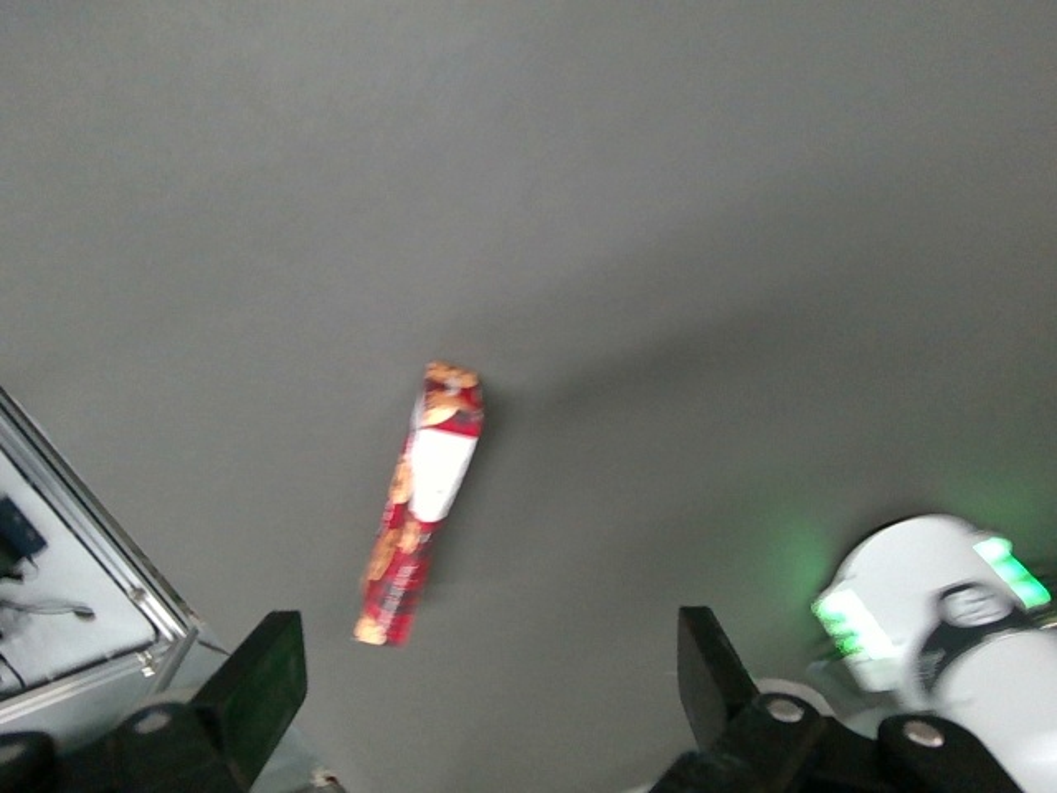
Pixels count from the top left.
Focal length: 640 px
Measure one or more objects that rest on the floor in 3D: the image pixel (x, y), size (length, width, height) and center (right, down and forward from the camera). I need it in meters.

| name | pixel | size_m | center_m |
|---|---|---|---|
| red snack box | [448, 415] | [0.236, 0.052, 0.094] | [-0.096, 0.092, 0.546] |

